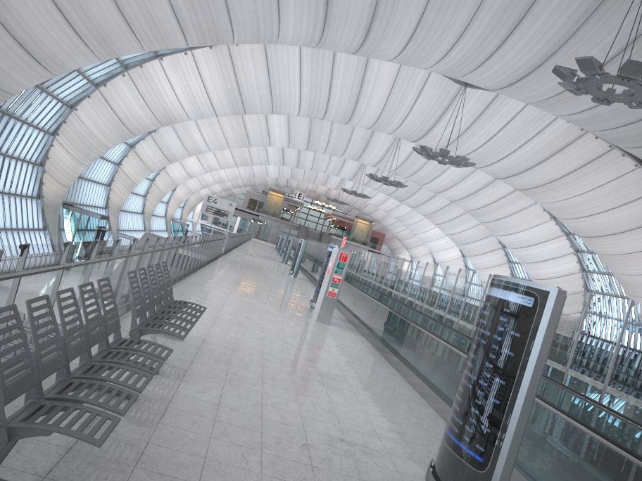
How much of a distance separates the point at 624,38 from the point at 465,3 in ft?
20.5

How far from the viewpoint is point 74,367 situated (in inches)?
218

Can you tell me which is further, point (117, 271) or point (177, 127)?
point (177, 127)

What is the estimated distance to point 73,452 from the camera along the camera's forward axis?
12.6 feet

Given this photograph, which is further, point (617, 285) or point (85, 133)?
point (617, 285)

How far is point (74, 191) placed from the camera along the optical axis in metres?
51.0

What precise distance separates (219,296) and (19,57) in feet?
58.7

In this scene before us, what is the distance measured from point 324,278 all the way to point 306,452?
10.5m

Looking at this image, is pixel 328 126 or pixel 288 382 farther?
pixel 328 126

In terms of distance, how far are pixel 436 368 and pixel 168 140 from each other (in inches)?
2151

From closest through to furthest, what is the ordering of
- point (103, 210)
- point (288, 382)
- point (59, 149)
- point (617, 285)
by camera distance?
point (288, 382)
point (59, 149)
point (617, 285)
point (103, 210)

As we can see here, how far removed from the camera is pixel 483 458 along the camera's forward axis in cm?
431

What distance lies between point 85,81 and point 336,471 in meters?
38.2

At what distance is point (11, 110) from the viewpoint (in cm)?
3431

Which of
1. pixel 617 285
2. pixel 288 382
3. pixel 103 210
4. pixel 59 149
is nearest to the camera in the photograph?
pixel 288 382

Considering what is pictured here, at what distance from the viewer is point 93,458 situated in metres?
3.84

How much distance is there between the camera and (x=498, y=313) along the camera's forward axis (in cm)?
462

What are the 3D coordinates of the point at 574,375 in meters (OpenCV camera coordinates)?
(3.45, 1.85, 8.56)

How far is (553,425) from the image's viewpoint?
582 centimetres

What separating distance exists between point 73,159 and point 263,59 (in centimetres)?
1547

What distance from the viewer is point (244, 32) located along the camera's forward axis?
28200 mm

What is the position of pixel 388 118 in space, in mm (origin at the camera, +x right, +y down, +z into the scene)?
(4871, -8763, 44926)

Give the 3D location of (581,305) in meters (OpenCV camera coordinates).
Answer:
(3.71, 0.93, 8.93)
